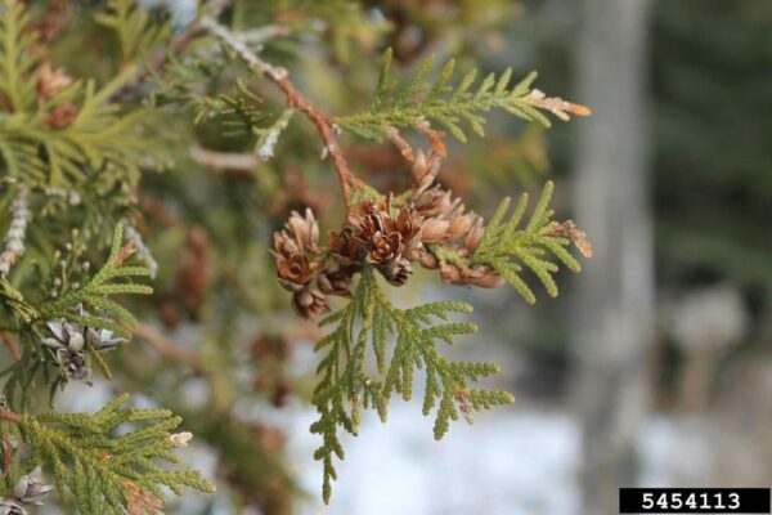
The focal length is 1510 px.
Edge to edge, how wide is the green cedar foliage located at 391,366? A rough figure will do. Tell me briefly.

3 centimetres, roughly.

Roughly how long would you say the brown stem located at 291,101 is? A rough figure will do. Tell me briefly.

around 5 centimetres

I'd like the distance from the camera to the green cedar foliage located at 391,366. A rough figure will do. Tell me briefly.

I'd say 27 centimetres.

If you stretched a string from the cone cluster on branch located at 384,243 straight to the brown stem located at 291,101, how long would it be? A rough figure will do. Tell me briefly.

Around 5 centimetres, point to point.

